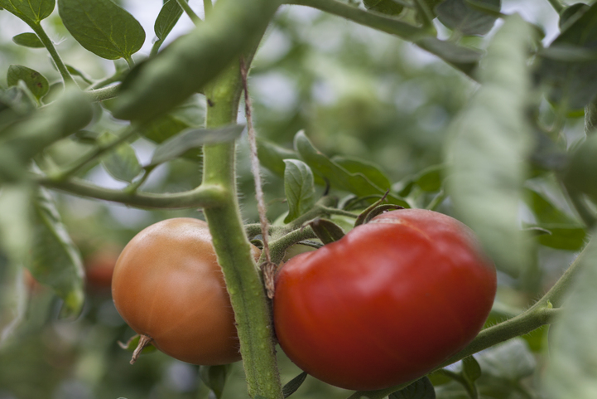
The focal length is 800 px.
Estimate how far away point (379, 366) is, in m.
0.30
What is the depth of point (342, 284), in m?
0.30
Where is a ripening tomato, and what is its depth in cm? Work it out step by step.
Position in the image: (383, 301)
Edge pixels: (278, 341), (488, 261)
Size in pixels = sqrt((488 - 278)**2 + (341 - 261)**2) = 225 px
Real size ~ 8.3 cm
Depth = focal length * real size / size in pixels = 800 * 8.3 / 225 = 29.5 cm
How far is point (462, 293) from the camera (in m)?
0.29
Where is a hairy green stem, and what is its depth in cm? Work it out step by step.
Position in the image: (53, 53)
Edge pixels: (33, 23), (79, 88)
Size in pixels = sqrt((79 - 33)**2 + (88 - 23)**2) = 80 px
Real size ~ 3.4 cm
Depth = focal length * real size / size in pixels = 800 * 3.4 / 80 = 34.0 cm
